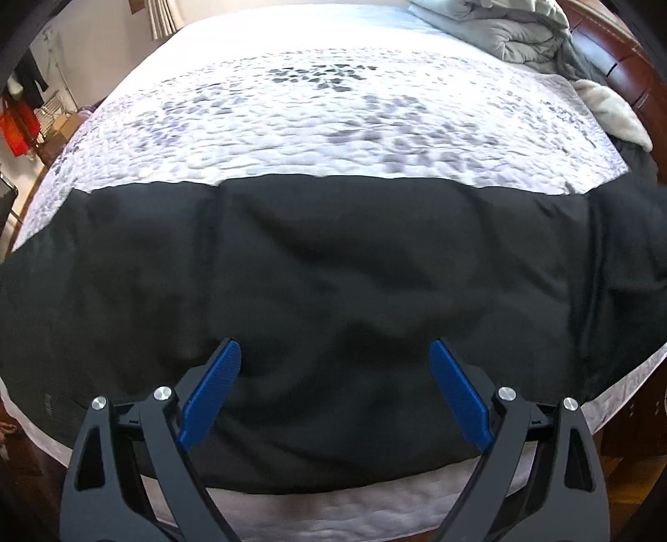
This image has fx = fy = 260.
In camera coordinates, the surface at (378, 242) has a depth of 0.163 m.
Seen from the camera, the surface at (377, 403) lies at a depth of 0.134 m.
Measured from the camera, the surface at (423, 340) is 0.146 m away.
